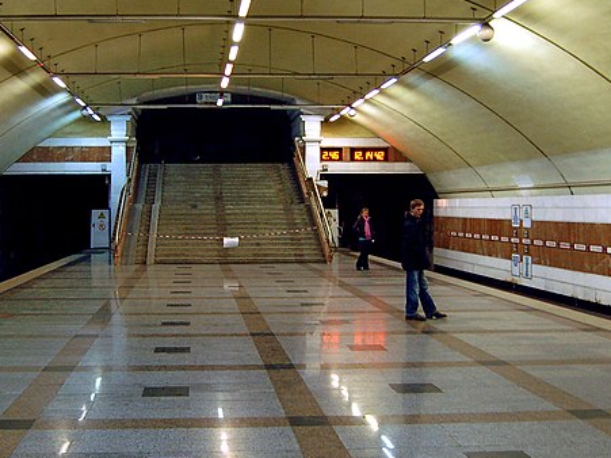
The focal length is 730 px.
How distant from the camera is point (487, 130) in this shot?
691 inches

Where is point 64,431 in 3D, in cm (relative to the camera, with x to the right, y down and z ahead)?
(-169, 142, 503)

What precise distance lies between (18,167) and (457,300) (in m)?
17.6

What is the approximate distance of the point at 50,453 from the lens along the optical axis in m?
4.59

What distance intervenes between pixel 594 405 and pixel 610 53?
6.68 meters

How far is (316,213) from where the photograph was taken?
21889 mm

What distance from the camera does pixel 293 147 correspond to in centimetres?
2863

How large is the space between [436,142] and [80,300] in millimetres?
12809

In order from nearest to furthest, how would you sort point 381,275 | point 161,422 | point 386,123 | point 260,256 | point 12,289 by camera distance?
point 161,422
point 12,289
point 381,275
point 260,256
point 386,123

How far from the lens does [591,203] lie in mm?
14734

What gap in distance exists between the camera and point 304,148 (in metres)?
26.3

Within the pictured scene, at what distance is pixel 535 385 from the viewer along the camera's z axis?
6620 millimetres

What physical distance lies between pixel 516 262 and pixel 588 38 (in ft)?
27.0

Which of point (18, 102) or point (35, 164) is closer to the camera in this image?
point (18, 102)

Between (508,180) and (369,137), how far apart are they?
9.16 m

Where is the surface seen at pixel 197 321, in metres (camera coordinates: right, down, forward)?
(-1.48, 1.26, 9.85)

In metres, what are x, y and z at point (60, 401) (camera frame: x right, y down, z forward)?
(-1.98, 1.40, 5.78)

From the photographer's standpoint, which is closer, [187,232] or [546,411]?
[546,411]

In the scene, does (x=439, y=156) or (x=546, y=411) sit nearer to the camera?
(x=546, y=411)

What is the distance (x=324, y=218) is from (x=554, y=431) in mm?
16327

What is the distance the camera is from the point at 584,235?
15.0m

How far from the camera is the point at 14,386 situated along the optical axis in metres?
6.22

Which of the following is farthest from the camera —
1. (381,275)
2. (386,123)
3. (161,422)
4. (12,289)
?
(386,123)
